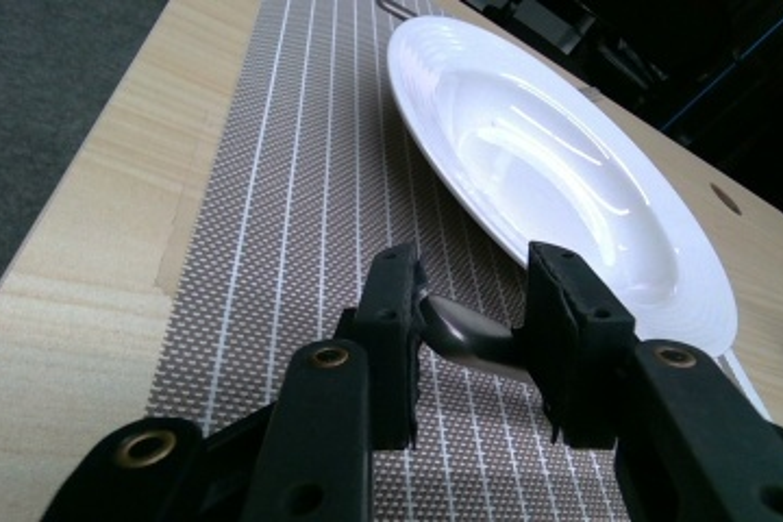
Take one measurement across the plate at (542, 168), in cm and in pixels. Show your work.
True size ≈ 19.6 cm
Opposite edges: (399, 27), (723, 351)
Apparent size = √((723 − 399)² + (351 − 27)²) = 458 px
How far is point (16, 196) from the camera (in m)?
0.733
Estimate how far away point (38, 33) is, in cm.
94.6
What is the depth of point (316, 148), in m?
0.184
